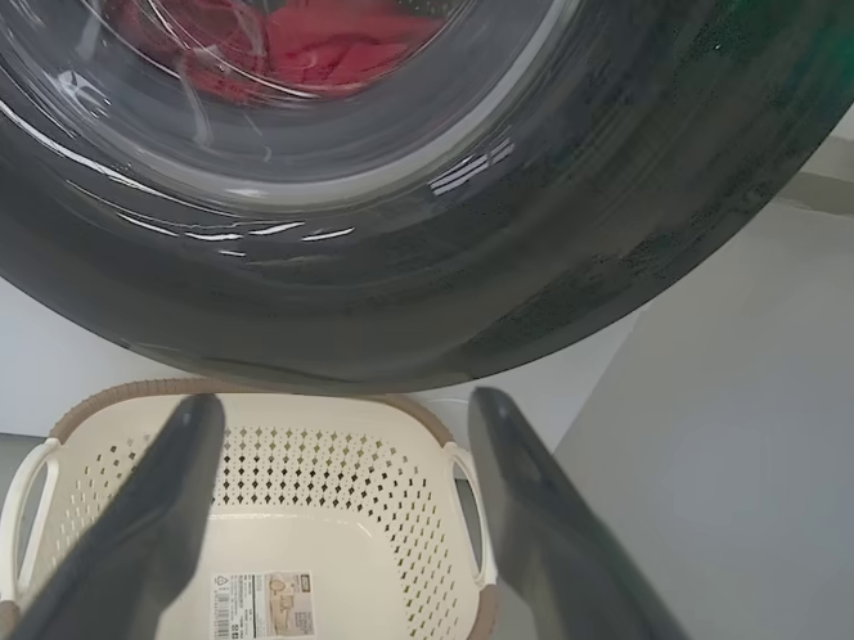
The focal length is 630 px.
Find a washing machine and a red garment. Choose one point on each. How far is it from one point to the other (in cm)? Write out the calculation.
Washing machine: pixel (284, 124), depth ≈ 39.6 cm
Red garment: pixel (329, 43), depth ≈ 40.3 cm
Difference across the image ≈ 6.2 cm
Depth difference = 40.3 − 39.6 = 0.7 cm
Distance = √(difference across the image² + depth difference²) = √(6.2² + 0.7²) = 6.2 cm
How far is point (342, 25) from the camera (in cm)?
39.9
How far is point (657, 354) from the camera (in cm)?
84.3
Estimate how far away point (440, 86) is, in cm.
35.7
